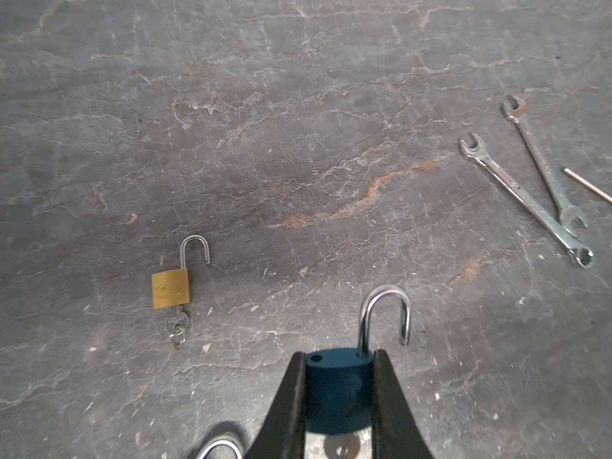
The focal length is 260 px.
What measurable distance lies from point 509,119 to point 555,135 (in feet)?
0.184

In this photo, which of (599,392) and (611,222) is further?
(611,222)

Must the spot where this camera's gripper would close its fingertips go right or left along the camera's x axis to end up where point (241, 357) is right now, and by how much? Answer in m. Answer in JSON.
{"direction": "left", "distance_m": 0.058}

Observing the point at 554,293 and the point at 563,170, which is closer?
the point at 554,293

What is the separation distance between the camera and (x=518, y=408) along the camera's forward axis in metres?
0.201

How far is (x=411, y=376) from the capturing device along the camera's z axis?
20.4 centimetres

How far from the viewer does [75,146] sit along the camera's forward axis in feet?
0.760

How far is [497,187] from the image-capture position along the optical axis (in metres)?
0.236

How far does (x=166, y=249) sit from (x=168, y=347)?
2.70 inches

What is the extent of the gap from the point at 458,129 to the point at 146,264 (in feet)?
1.011

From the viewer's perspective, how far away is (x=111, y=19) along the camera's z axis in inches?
10.00

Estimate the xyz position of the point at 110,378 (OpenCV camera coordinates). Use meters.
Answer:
(-0.136, 0.098, 0.202)

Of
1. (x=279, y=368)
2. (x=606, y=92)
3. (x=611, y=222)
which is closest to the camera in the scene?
(x=279, y=368)

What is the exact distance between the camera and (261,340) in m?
0.207

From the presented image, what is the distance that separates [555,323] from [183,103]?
389 millimetres

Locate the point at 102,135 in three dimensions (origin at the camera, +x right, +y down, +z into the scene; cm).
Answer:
(-16.8, -7.4, 23.4)

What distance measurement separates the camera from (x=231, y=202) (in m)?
0.226

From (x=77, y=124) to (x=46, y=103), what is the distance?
3.0cm

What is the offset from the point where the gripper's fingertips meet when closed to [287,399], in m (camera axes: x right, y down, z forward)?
(-0.015, -0.005, -0.023)

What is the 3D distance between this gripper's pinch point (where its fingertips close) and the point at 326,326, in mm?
118

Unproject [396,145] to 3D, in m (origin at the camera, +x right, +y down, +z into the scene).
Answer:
(0.090, -0.078, 0.241)

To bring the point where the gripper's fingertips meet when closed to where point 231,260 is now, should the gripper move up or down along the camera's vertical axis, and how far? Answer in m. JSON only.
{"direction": "up", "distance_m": 0.025}

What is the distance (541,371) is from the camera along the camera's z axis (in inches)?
8.14

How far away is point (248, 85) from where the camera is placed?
9.72 inches

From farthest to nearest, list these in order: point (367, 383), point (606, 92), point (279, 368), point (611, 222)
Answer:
point (606, 92), point (611, 222), point (279, 368), point (367, 383)

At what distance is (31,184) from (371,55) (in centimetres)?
31.5

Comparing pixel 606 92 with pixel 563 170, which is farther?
pixel 606 92
